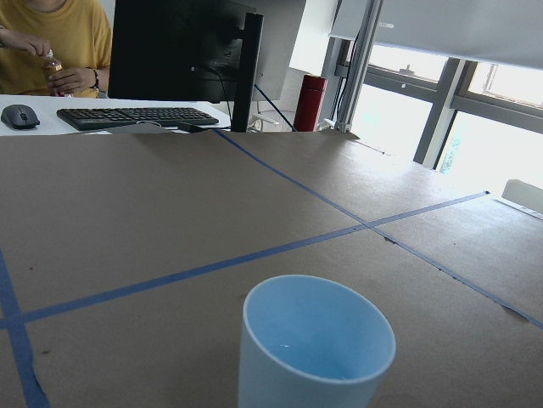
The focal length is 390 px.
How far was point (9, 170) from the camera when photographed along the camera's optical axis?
47.2 centimetres

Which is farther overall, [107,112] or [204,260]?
[107,112]

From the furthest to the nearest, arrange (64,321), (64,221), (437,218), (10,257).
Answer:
1. (437,218)
2. (64,221)
3. (10,257)
4. (64,321)

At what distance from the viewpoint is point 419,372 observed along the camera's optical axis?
0.295 metres

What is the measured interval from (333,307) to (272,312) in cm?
3.6

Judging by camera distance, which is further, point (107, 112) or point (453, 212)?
point (107, 112)

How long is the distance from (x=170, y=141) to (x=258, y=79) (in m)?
0.403

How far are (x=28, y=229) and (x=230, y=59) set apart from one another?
0.651 metres

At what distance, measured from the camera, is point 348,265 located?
421 millimetres

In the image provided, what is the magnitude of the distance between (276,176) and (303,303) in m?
0.411

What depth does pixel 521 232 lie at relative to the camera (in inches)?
24.36

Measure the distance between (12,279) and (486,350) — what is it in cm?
39.2

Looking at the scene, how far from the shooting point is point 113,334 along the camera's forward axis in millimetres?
272

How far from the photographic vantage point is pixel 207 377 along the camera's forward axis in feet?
0.834

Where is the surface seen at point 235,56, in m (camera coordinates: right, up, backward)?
(-0.084, 0.336, -0.902)

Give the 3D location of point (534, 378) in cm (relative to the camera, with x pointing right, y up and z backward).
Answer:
(21.1, -14.1, -31.2)

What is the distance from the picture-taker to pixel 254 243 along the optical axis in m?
0.424

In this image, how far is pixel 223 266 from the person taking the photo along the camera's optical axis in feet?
1.227

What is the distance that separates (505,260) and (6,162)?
651 millimetres

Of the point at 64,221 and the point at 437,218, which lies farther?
the point at 437,218

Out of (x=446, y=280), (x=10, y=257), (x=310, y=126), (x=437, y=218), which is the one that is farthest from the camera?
(x=310, y=126)

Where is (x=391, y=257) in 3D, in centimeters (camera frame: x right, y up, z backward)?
(14.0, -6.4, -45.9)

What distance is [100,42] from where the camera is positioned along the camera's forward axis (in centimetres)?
138.8
